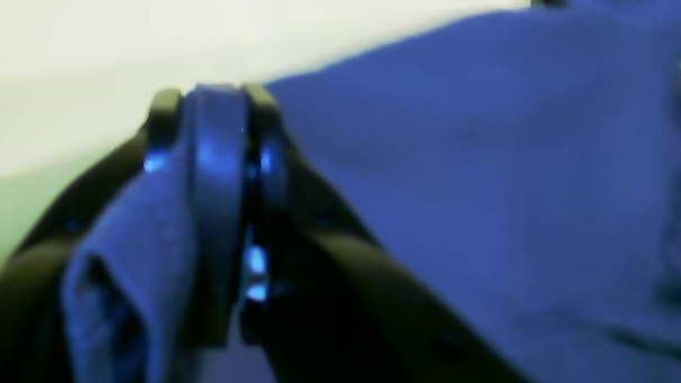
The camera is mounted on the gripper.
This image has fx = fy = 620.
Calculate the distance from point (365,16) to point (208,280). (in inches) 10 in
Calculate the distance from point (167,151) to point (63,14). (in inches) 6 in
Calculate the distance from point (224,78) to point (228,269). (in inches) 7 in
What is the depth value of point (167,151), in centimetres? 10 cm
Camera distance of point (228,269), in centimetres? 10 cm
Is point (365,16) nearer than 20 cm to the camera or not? No
